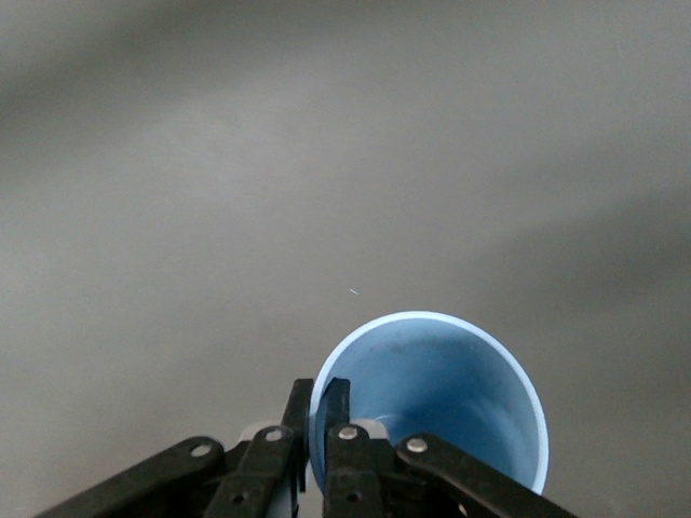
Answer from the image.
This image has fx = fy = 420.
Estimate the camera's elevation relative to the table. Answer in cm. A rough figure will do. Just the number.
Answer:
47
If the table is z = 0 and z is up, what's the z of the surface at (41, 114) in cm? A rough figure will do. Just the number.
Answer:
0
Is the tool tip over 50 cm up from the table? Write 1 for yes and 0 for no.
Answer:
0
